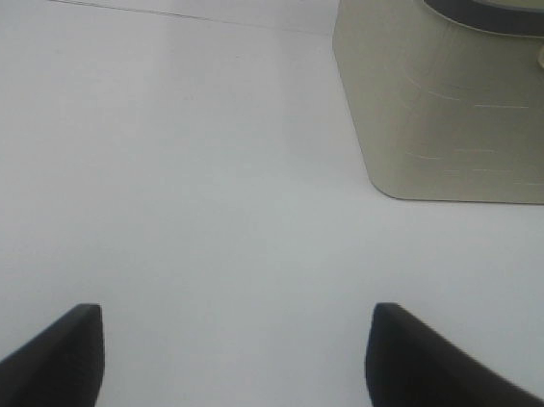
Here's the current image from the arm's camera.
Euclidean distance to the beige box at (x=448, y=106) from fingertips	32.5 cm
